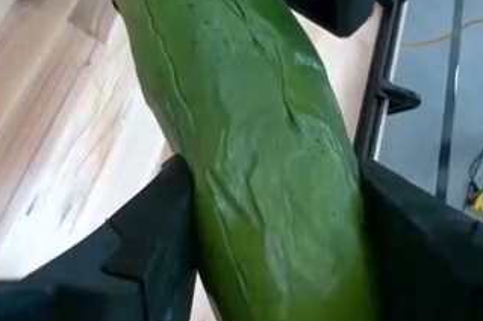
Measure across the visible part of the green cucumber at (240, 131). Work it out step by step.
Real span ~ 3.4 cm
Edges: (180, 153), (334, 98)
Span in pixels = sqrt((334 - 180)**2 + (153 - 98)**2) = 164 px
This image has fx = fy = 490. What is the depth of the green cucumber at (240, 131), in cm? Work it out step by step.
Distance = focal length * real span / span in pixels = 490 * 3.4 / 164 = 10.2 cm
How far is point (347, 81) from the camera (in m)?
0.631
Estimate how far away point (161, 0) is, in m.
0.114
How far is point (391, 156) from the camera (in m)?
2.044
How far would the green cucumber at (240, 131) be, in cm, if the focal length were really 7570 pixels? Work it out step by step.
Distance = focal length * real span / span in pixels = 7570 * 3.4 / 164 = 156.9 cm
